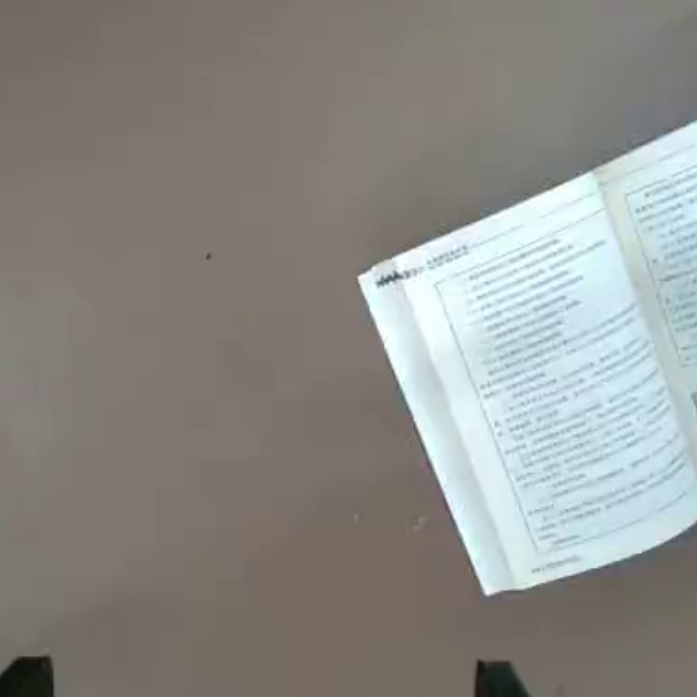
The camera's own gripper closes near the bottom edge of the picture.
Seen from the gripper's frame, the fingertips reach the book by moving 0.230 m to the right, 0.075 m up and 0.325 m forward.
